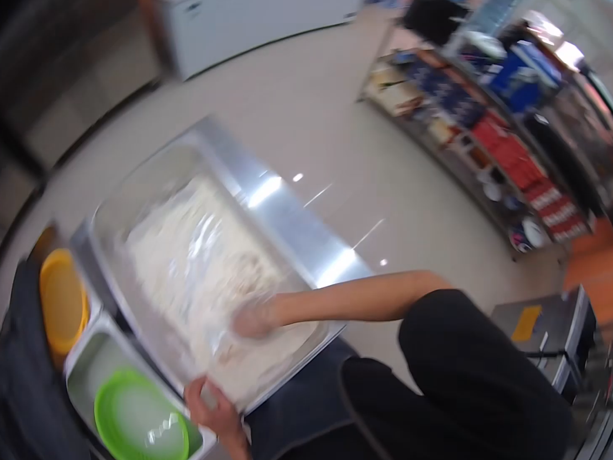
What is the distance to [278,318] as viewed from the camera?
13.84 inches

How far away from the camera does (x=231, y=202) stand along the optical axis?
23.71 inches

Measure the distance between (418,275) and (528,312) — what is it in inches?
50.13

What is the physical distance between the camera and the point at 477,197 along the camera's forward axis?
1678mm

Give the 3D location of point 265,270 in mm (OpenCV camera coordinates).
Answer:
(-90, 89, 562)

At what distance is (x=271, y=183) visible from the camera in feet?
2.191

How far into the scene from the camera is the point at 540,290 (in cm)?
143.8

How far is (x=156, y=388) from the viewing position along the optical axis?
1.103ft

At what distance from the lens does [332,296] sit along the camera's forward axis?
12.95 inches

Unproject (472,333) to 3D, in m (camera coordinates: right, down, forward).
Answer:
(0.163, 0.102, 0.203)

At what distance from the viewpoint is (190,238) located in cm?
58.4

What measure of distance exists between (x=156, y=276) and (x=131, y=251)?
3.79 inches

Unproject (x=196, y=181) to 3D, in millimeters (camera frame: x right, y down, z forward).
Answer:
(-281, -123, 608)

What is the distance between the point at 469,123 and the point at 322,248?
1408 millimetres

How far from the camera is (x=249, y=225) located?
59.4cm
